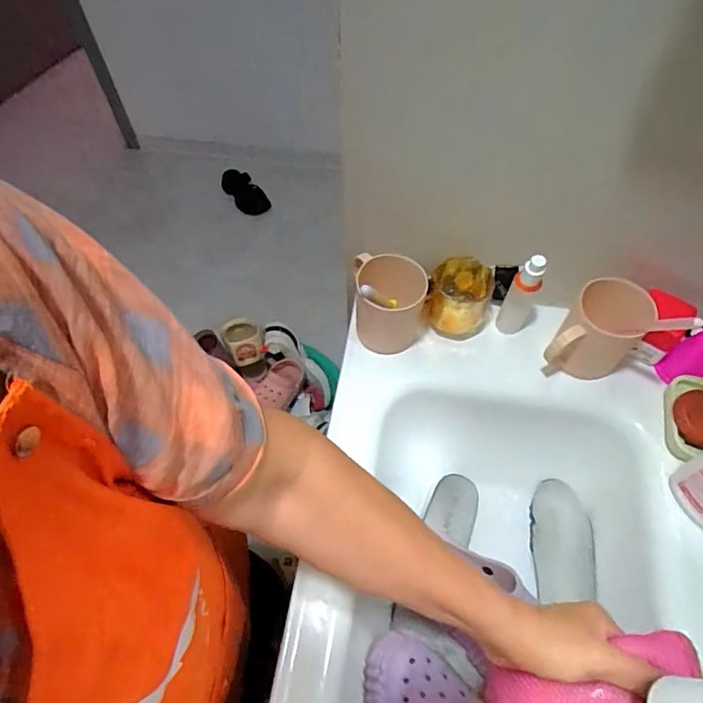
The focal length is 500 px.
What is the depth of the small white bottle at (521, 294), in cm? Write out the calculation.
Edge pixels: (538, 254), (506, 334)
Real size: about 11.2 cm
Size in pixels = sqrt((538 - 506)^2 + (334 - 254)^2) = 86 px
Depth = focal length * real size / size in pixels = 500 * 11.2 / 86 = 65.1 cm
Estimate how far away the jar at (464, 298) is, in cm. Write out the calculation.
Edge pixels: (459, 256), (459, 341)
Real size: about 11.4 cm
Size in pixels = 341 - 256 = 85 px
Depth = focal length * real size / size in pixels = 500 * 11.4 / 85 = 67.1 cm
